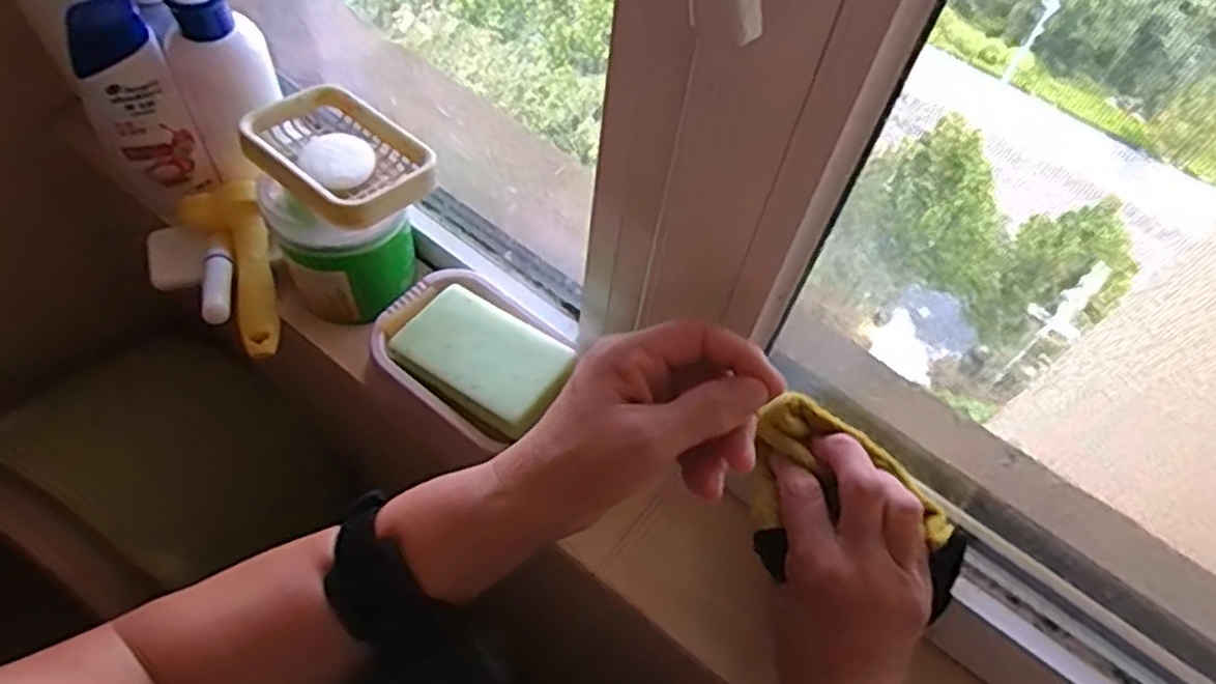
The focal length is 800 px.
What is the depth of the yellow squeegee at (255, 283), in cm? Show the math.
Opposite edges: (212, 186), (260, 358)
Real size ≈ 12.6 cm
Size in the image = √((260 - 212)² + (358 - 186)²) = 179 px
Depth = focal length · real size / size in the image = 800 · 12.6 / 179 = 56.3 cm
